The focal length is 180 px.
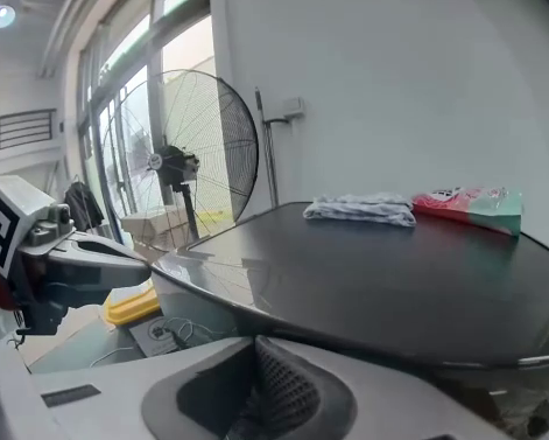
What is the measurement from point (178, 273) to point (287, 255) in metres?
0.103

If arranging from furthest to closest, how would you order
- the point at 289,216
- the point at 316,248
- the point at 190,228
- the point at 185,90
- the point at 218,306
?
1. the point at 185,90
2. the point at 190,228
3. the point at 289,216
4. the point at 316,248
5. the point at 218,306

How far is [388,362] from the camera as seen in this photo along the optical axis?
6.2cm

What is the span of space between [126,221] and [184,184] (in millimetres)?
834

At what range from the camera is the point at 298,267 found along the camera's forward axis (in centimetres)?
14.6

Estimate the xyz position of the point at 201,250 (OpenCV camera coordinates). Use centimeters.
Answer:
(-8.7, 3.5, 19.4)

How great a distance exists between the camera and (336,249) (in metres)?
0.173

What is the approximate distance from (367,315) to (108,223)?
3632mm

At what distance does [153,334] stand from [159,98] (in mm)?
2033

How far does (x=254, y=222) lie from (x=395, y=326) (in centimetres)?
28.0

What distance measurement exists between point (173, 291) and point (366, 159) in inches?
32.60

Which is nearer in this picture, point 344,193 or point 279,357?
point 279,357

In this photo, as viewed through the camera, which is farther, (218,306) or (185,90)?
(185,90)

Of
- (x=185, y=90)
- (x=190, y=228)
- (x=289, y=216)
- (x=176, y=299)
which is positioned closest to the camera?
(x=176, y=299)

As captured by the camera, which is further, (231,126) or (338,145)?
(231,126)

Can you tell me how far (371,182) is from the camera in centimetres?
73.2

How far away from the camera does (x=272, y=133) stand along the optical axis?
32.61 inches

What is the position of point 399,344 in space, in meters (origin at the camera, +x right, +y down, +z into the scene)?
(0.064, 0.058, 0.065)

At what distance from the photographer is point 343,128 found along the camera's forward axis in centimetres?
72.4

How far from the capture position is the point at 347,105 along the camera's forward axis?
694mm

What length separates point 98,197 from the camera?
221.3 centimetres

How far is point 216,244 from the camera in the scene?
0.707ft

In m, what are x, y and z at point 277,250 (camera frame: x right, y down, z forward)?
(0.004, 0.031, 0.179)
